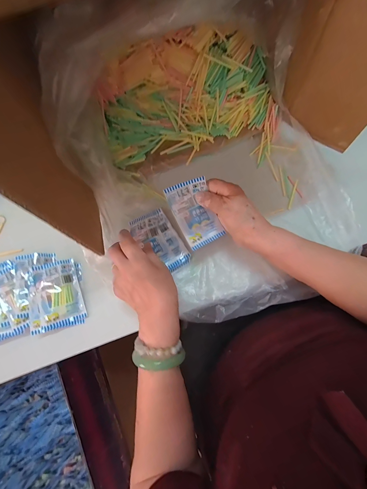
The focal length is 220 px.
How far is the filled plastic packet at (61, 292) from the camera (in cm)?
38.1
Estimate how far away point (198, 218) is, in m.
0.34
